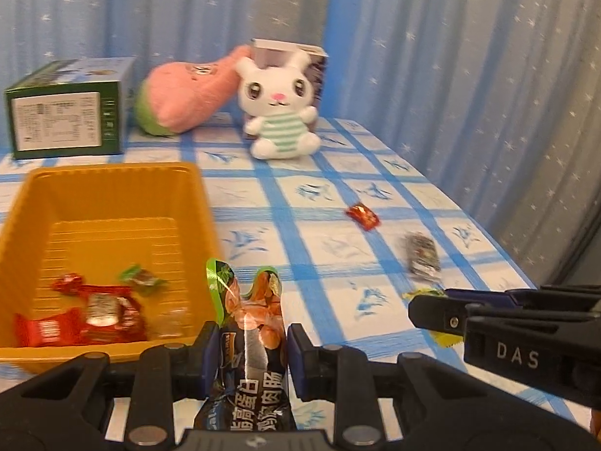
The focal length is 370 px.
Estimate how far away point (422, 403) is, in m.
0.067
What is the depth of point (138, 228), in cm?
42.6
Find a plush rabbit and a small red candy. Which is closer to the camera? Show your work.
Plush rabbit: at (277, 94), depth ≈ 55.6 cm
Small red candy: at (358, 212), depth ≈ 49.8 cm
Compare the depths: 49.8 < 55.6
Closer: small red candy
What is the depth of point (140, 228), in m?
0.425
